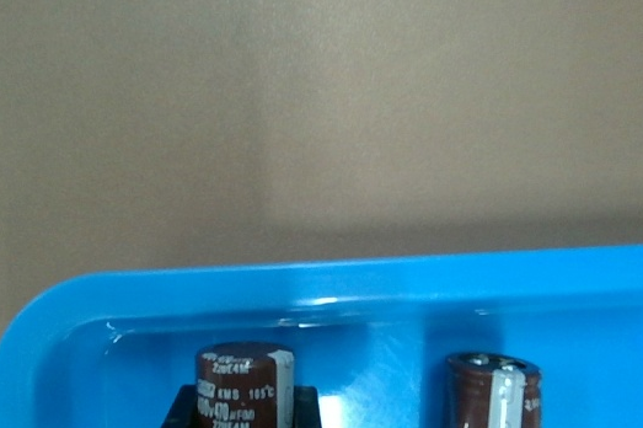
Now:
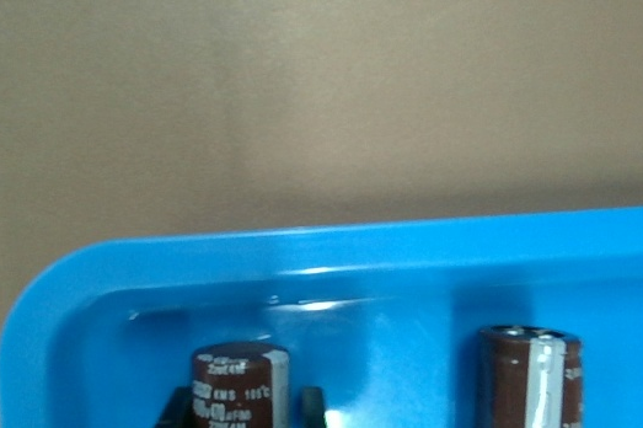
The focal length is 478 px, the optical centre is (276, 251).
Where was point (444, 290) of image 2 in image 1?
[424, 317]
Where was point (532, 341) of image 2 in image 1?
[495, 373]
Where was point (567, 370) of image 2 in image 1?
[526, 401]
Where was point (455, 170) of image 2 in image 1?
[442, 203]
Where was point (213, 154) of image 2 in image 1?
[213, 181]
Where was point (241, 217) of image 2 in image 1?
[237, 240]
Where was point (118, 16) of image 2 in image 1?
[129, 48]
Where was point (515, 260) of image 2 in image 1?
[486, 299]
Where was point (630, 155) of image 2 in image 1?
[613, 195]
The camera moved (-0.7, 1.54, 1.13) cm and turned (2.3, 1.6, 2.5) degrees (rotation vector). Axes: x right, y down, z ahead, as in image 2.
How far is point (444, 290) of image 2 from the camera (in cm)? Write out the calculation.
In image 1: (424, 317)
Lens distortion: small
With the camera's turn undone = (424, 317) rotated by (-2.3, -1.6, -2.5) degrees = (413, 330)
Disparity in y = 330 - 290 = 40 px
Pixels from centre = 330 - 251 = 79 px
Depth = (focal length * move down - pixels from centre * move ahead) / disparity = (478 * 1.54 - 79 * 1.13) / 40 = (736.12 - 89.27) / 40 = 646.85 / 40 = 16.2 cm
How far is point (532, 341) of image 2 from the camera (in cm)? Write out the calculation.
In image 1: (495, 373)
Lens distortion: small
With the camera's turn undone = (495, 373) rotated by (-2.3, -1.6, -2.5) degrees = (487, 383)
Disparity in x = 487 - 532 = -45 px
Pixels from centre = 487 - 276 = 211 px
Depth = (focal length * move right - pixels from centre * move ahead) / disparity = (478 * (-0.7) - 211 * 1.13) / (-45) = (-334.6 - 238.43) / (-45) = -573.03 / (-45) = 12.7 cm
